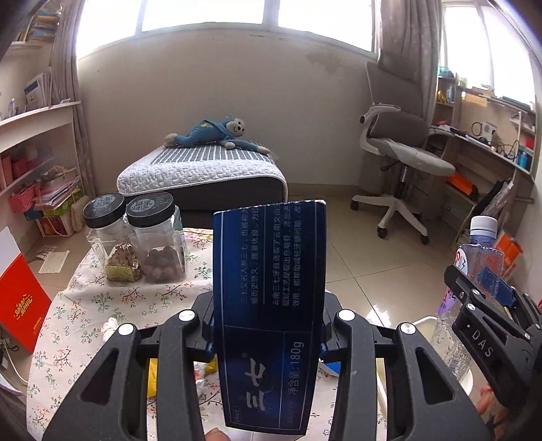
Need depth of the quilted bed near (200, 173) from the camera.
58.8 cm
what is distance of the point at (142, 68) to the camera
76.7 cm
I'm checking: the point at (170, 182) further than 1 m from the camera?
No
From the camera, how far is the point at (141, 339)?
6.3 cm
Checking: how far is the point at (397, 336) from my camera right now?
6.2 cm
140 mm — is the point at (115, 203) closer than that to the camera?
No
